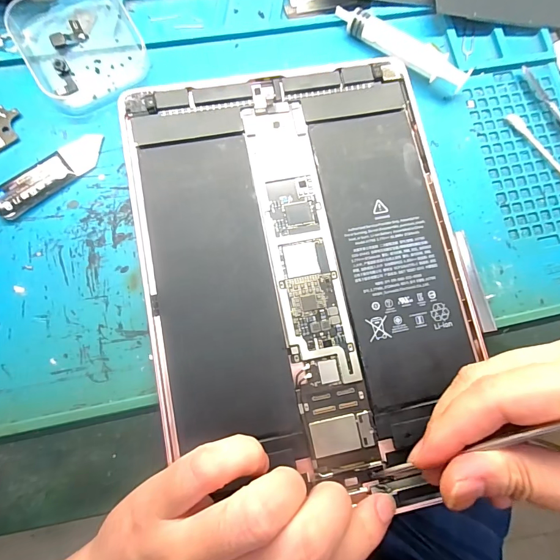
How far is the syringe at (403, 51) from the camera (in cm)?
21.9
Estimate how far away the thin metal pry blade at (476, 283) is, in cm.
19.6
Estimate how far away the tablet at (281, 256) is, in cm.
19.6
